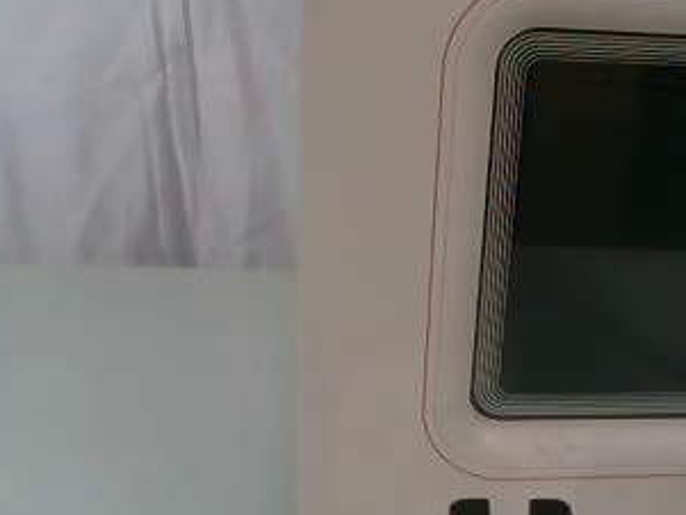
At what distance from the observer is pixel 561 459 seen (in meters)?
0.296

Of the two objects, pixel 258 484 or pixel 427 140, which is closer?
pixel 427 140

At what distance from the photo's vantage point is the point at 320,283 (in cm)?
26.4

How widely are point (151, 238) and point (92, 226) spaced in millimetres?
41

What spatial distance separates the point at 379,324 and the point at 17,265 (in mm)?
404

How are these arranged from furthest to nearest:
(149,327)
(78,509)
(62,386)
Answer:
1. (149,327)
2. (62,386)
3. (78,509)

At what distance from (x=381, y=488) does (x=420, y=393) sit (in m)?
0.039

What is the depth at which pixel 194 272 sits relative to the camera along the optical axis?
0.597 metres

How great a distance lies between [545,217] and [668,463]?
0.101 m

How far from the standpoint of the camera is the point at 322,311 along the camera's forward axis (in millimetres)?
268

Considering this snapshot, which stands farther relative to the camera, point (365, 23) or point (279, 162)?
point (279, 162)

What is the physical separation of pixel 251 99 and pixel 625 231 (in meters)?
0.396

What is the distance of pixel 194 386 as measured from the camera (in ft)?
1.530

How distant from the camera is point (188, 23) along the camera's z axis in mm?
604

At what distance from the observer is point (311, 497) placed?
0.299m

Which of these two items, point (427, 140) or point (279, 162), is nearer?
point (427, 140)

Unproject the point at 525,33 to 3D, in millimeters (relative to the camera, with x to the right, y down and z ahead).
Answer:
(49, -60, 235)

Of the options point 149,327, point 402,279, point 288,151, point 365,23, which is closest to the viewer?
point 365,23

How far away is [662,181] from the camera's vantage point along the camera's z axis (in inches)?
10.21

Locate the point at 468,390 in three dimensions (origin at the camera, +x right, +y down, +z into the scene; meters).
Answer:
(0.040, 0.042, 0.285)

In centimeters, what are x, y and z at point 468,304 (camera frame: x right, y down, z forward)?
(3.8, 1.4, 27.1)

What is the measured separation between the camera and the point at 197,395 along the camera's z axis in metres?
0.460

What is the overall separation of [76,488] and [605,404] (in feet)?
0.738
